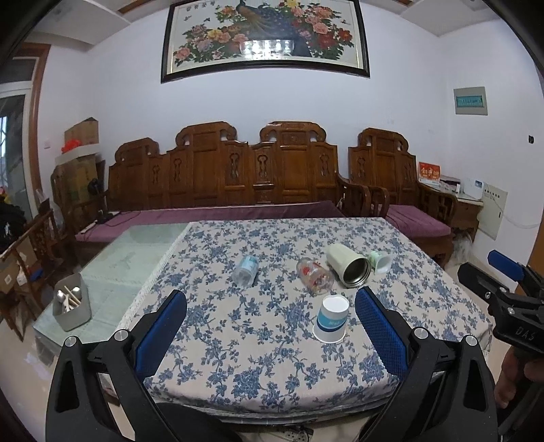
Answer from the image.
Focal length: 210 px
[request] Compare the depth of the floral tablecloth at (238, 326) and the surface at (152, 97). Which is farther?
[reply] The surface at (152, 97).
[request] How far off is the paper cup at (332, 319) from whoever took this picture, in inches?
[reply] Roughly 14 in.
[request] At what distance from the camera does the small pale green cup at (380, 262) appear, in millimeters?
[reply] Roughly 565 mm.
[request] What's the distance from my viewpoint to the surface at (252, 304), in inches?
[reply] Roughly 19 in.
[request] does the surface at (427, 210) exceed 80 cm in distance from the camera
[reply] Yes.
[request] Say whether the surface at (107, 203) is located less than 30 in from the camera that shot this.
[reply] No.
